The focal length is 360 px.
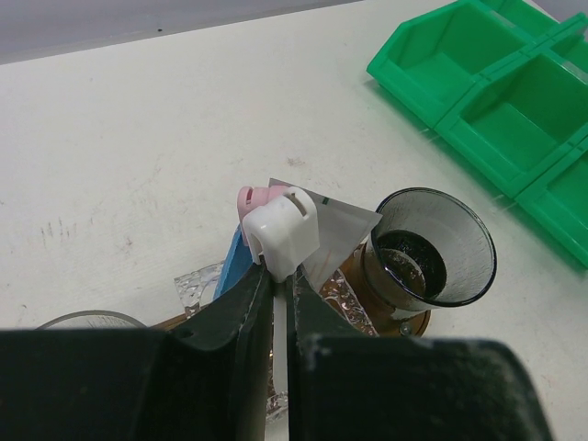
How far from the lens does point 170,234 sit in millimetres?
349

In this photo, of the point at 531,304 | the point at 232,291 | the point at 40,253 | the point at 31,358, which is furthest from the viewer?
the point at 531,304

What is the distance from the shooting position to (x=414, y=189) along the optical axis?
24.1 cm

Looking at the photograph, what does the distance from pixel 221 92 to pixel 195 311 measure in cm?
32.1

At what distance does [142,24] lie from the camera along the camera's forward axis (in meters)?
0.503

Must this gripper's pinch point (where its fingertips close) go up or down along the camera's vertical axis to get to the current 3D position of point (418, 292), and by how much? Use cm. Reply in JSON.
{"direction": "down", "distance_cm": 3.6}

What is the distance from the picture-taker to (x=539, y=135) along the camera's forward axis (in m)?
0.493

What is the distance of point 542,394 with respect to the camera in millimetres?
326

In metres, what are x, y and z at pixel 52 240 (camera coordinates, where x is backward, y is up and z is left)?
(-0.329, -0.014, 0.220)

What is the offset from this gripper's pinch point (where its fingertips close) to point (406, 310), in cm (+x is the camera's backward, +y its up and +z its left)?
(-9.1, -4.0, -8.1)

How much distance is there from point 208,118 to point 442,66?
361 mm

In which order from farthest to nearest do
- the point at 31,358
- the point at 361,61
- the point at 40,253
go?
the point at 361,61, the point at 40,253, the point at 31,358

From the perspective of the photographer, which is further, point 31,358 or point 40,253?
point 40,253

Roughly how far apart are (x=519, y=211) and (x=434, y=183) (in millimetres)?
107

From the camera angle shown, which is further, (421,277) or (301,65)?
(301,65)

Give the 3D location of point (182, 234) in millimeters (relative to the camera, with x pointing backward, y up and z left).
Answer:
(-351, -10, 106)

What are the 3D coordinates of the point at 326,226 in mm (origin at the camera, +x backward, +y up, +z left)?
(-165, -1, -16)

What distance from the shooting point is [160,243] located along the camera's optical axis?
0.343 meters

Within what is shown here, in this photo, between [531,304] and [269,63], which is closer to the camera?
[531,304]

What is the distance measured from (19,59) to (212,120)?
9.78 inches

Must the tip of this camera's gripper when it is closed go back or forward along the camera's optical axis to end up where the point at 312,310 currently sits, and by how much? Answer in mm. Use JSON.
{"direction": "back", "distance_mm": 60}

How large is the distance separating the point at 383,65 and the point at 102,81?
1.140 feet

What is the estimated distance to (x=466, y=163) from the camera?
0.452m

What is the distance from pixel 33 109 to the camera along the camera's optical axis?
0.396 m

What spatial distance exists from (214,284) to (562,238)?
0.367 metres

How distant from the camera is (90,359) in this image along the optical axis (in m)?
0.032

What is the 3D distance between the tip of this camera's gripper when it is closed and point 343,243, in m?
0.038
